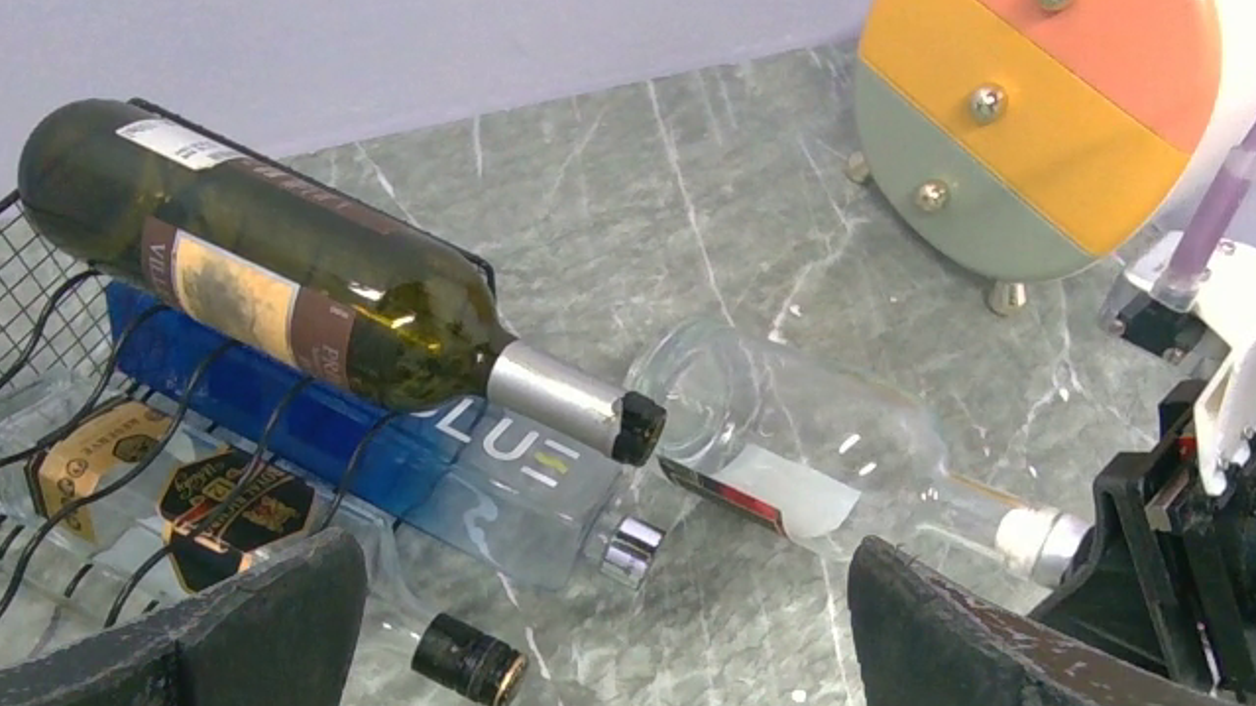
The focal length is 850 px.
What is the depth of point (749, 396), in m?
0.547
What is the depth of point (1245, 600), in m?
0.273
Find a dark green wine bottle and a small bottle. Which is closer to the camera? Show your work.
Dark green wine bottle: at (295, 268), depth ~ 33.4 cm
Small bottle: at (795, 441), depth ~ 53.4 cm
Comparison: 33.4 < 53.4
Answer: dark green wine bottle
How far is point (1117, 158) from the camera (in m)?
0.480
